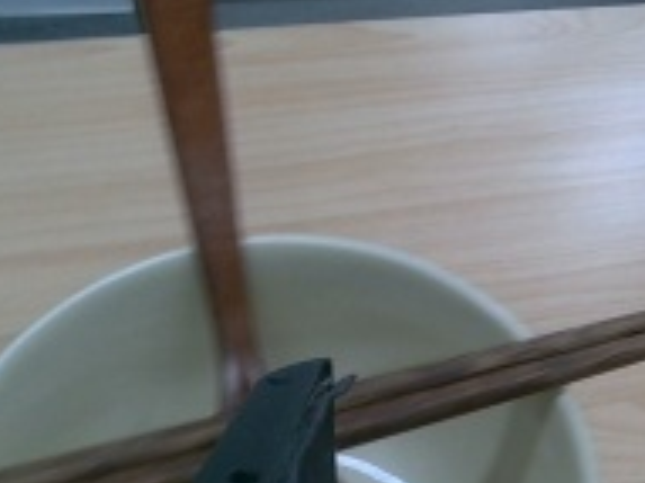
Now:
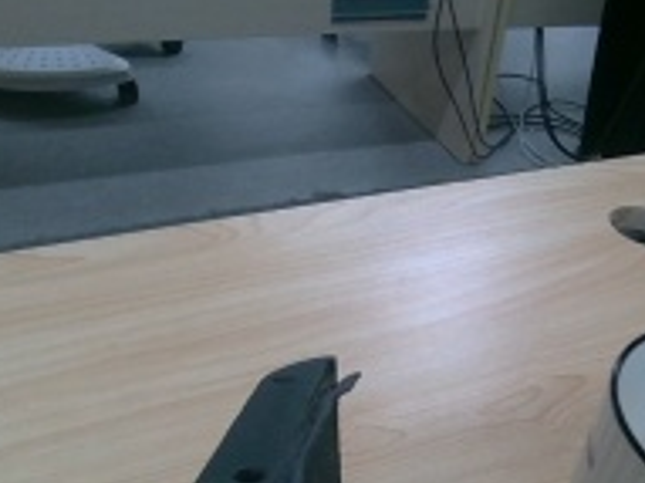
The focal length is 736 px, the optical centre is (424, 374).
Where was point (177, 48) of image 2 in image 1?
out of view
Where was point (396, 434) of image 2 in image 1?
out of view
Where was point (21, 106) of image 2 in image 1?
out of view
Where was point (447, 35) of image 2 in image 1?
out of view
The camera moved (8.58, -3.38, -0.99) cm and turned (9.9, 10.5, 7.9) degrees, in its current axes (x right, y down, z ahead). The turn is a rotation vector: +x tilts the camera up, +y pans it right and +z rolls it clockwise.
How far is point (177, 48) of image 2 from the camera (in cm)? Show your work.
Same point in image 1: out of view, so can't triangulate
Depth ~ 204.6 cm
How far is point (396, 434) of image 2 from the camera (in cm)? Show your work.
Same point in image 1: out of view, so can't triangulate
Depth ~ 31.5 cm
